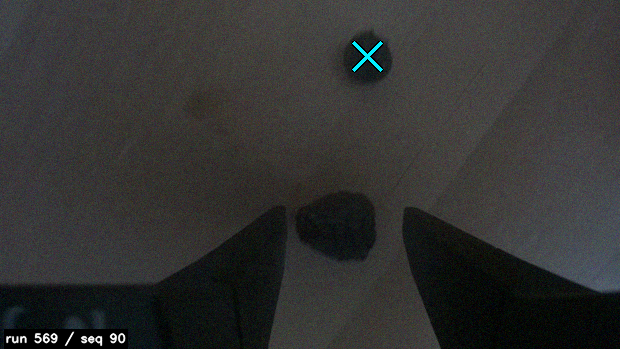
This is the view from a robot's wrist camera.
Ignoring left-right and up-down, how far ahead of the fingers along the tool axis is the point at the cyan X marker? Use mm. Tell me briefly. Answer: Still 13 mm.
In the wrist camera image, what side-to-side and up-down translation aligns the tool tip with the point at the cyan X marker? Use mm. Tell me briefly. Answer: Just 9 mm to the right and 55 mm up.
